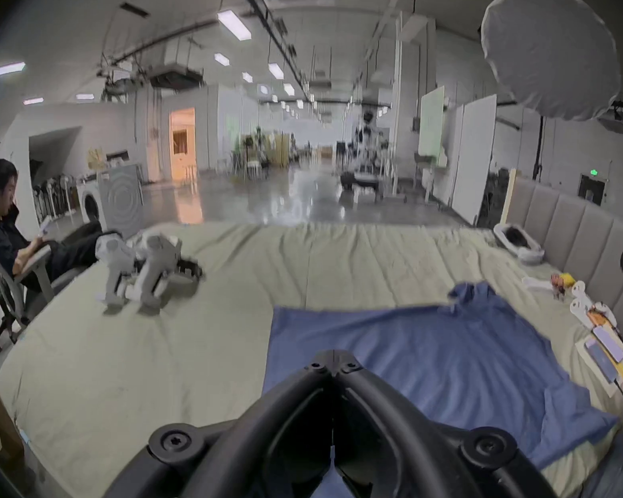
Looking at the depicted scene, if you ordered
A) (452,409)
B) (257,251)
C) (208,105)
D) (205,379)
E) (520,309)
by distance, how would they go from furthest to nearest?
(208,105) → (257,251) → (520,309) → (205,379) → (452,409)

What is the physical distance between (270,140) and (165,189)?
3.269 metres

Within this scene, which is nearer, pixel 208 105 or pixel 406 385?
pixel 406 385

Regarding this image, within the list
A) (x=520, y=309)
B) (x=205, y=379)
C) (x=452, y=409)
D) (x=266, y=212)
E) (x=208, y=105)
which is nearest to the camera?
(x=452, y=409)

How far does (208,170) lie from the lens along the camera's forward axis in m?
6.147

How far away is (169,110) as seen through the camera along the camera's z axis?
526.5 centimetres

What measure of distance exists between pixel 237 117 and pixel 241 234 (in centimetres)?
705.8

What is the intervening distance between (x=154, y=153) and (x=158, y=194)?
7.319ft

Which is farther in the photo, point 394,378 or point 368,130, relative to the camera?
point 368,130

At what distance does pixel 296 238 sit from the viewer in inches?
34.58

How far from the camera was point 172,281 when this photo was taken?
0.601 meters

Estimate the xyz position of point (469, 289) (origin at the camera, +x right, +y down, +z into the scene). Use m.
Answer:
(0.397, 0.103, 0.473)

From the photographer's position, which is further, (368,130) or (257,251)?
(368,130)

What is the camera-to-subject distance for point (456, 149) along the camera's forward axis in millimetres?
2877

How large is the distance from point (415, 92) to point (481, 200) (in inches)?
157.91

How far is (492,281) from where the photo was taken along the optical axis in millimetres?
583

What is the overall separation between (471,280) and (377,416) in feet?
2.375

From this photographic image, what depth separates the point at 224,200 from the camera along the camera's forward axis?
12.306ft

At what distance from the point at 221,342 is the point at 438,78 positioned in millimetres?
7255

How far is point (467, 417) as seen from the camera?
23.5 centimetres

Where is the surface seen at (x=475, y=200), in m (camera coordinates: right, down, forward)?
(2.095, -0.644, 2.373)

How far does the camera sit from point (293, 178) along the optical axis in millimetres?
5367

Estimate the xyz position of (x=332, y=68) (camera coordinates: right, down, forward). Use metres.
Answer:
(0.484, -5.621, 5.593)
